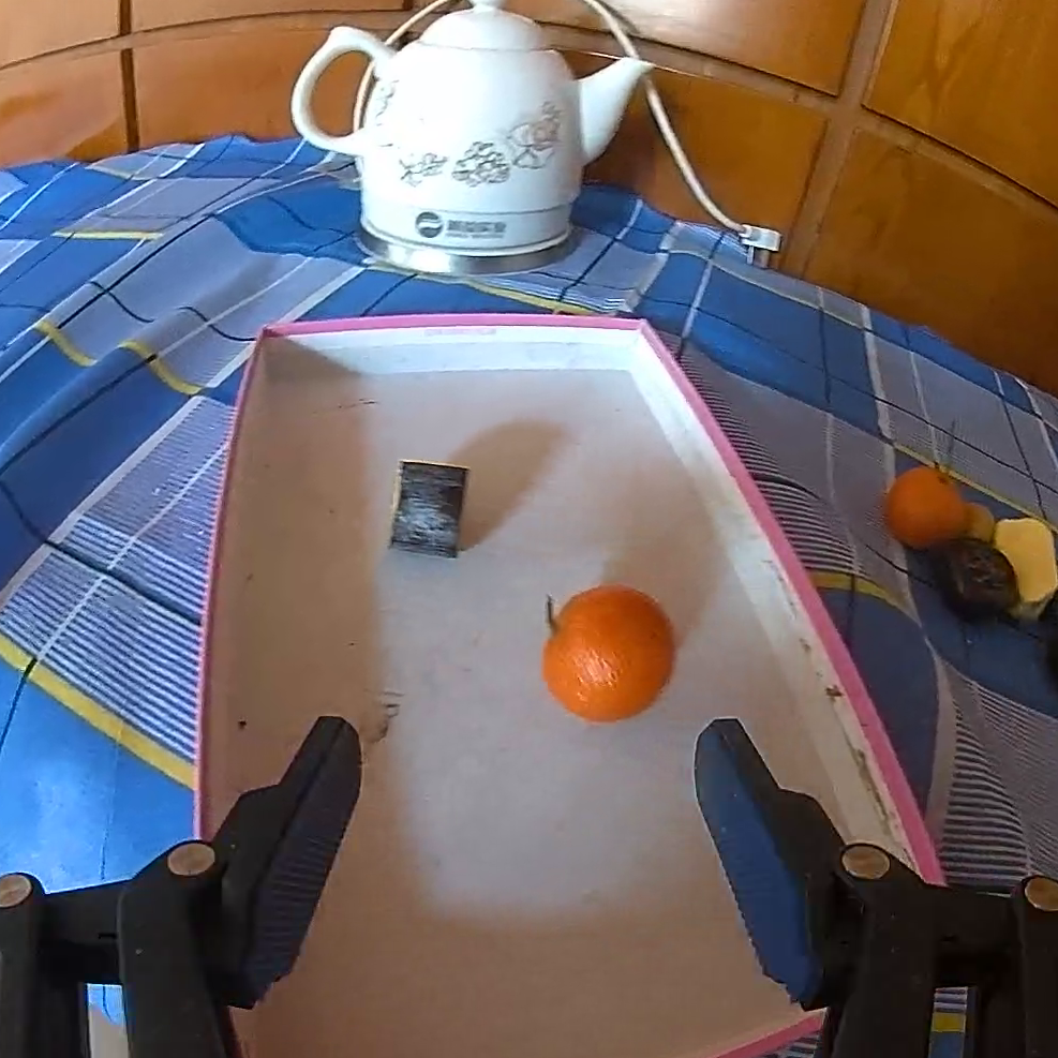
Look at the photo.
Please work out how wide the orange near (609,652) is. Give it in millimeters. Just about 37 millimeters.
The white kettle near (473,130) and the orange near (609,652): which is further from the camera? The white kettle is further.
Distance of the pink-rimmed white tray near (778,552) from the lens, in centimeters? That's 21.9 centimeters.
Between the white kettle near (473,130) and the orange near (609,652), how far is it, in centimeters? Approximately 31.5 centimeters.
